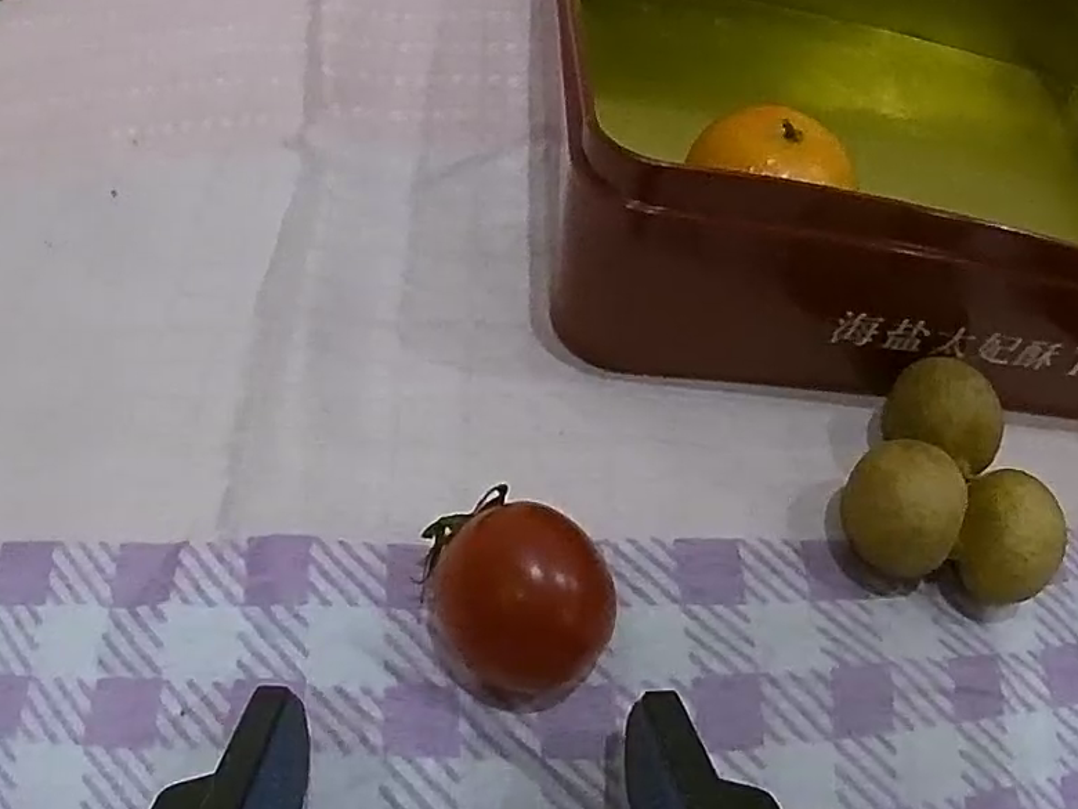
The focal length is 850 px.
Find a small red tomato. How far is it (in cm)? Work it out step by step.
Pixel: (524, 600)
Opposite edges: (470, 511), (571, 691)
Size in the image = sqrt((571 - 470)^2 + (691 - 511)^2) = 206 px
Physical size ≈ 3.2 cm
Depth = focal length * physical size / size in the image = 850 * 3.2 / 206 = 13.2 cm
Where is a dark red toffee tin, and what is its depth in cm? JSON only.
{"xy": [943, 335], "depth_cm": 15.1}
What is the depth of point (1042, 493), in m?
0.133
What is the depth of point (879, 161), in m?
0.213
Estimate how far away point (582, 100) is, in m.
0.138
